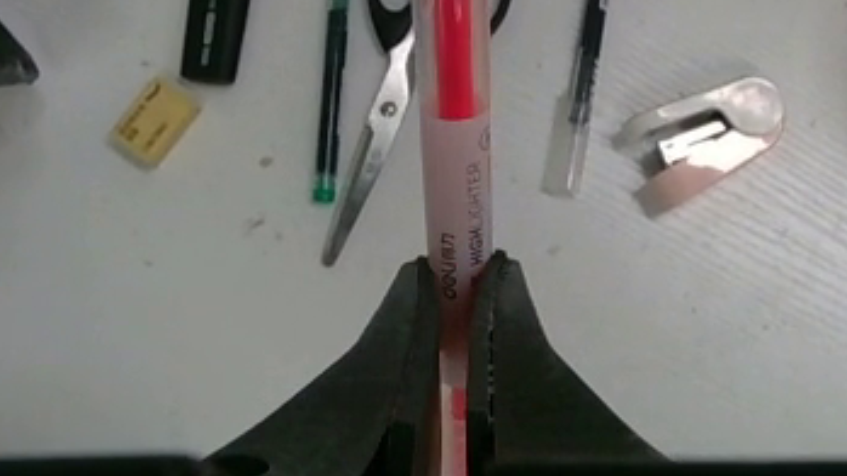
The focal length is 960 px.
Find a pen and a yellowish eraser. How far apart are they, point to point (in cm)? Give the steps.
Pen: at (564, 173), depth: about 41.8 cm
Yellowish eraser: at (161, 115), depth: about 40.6 cm
Offset across the image: about 17.3 cm
Depth offset = 41.8 - 40.6 = 1.2 cm
Distance = sqrt(offset across the image^2 + depth offset^2) = sqrt(17.3^2 + 1.2^2) = 17.3 cm
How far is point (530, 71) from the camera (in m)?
0.427
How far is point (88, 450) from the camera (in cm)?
38.9
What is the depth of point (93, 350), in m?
0.396
